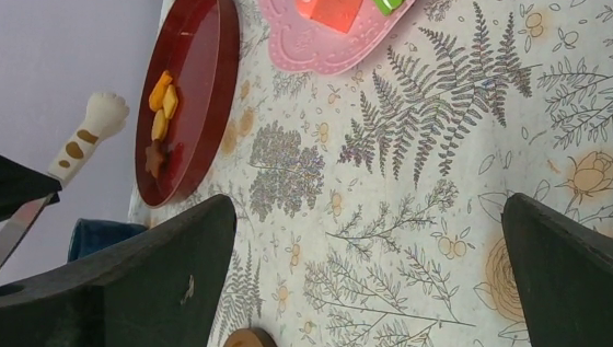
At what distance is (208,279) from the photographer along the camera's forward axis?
132 mm

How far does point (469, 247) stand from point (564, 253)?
14.4 cm

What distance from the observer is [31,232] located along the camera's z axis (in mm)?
797

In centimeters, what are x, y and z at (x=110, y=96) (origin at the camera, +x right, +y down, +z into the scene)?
(-23.3, -9.3, 59.9)

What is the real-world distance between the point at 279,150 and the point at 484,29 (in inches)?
8.70

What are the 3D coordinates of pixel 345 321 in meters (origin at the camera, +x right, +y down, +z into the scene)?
(0.026, 0.096, 0.314)

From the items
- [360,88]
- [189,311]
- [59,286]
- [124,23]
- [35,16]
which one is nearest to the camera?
[59,286]

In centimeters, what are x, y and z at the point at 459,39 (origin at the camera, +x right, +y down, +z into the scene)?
(8.8, -7.7, 26.0)

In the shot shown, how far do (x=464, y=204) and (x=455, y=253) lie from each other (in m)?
0.03

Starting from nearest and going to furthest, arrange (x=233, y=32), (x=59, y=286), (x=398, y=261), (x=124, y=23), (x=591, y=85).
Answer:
1. (x=59, y=286)
2. (x=591, y=85)
3. (x=398, y=261)
4. (x=233, y=32)
5. (x=124, y=23)

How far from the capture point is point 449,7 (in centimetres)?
26.9

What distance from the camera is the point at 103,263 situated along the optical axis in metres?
0.10

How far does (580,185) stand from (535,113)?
42 millimetres

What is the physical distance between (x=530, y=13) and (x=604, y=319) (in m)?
0.19

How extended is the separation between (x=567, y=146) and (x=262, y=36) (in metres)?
0.35

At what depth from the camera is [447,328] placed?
24.2 centimetres

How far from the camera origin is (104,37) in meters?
0.86

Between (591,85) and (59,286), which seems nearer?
(59,286)

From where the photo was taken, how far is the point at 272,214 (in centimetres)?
41.5

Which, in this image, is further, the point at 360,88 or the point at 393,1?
the point at 360,88

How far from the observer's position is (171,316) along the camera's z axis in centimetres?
10.9

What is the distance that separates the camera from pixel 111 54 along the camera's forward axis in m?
0.87

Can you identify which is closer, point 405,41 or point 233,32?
point 405,41
